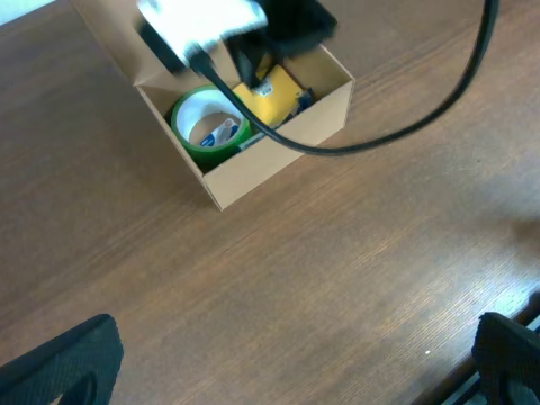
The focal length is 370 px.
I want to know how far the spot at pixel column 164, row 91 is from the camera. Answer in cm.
42.5
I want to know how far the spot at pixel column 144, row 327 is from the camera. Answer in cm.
41.0
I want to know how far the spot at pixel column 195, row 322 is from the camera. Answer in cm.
40.7
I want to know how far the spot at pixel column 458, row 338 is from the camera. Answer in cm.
37.8
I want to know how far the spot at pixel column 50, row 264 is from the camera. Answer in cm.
44.3
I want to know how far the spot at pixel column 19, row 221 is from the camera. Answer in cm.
46.4
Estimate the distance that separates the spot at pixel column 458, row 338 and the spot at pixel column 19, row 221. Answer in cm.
52.7
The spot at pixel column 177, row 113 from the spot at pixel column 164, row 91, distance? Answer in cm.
2.7
